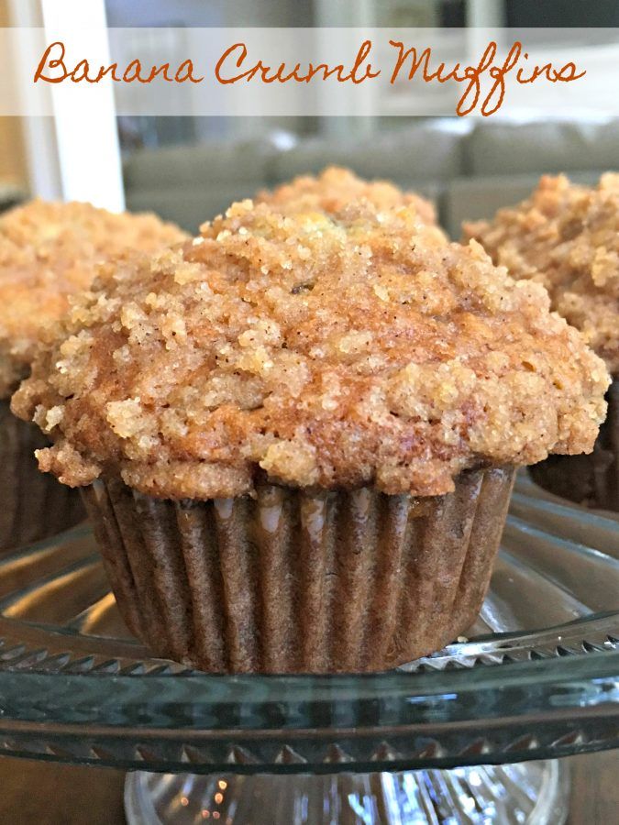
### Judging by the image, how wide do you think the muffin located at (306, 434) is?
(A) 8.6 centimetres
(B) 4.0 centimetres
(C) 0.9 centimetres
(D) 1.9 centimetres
(A)

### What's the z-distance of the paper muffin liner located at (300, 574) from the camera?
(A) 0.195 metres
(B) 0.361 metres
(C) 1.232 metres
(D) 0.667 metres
(A)

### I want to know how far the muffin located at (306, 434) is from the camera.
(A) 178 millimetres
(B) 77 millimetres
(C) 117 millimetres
(A)

